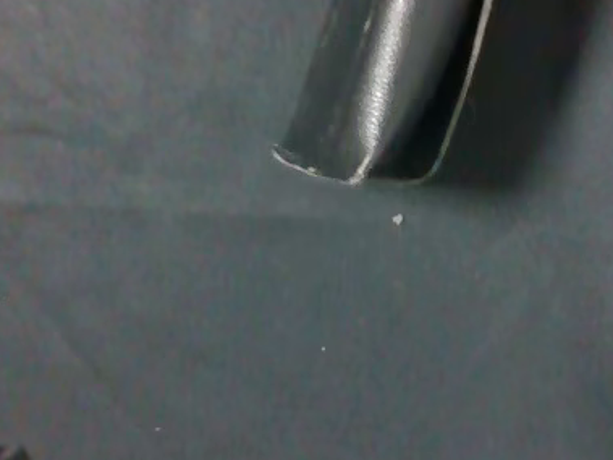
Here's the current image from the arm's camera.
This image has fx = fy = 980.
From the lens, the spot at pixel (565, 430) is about 303 millimetres away.
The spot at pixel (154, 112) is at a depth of 310 millimetres.
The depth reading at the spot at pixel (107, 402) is 323 millimetres.
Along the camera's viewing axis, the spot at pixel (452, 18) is 234 millimetres out.
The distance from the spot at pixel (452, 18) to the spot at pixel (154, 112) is 113 millimetres.
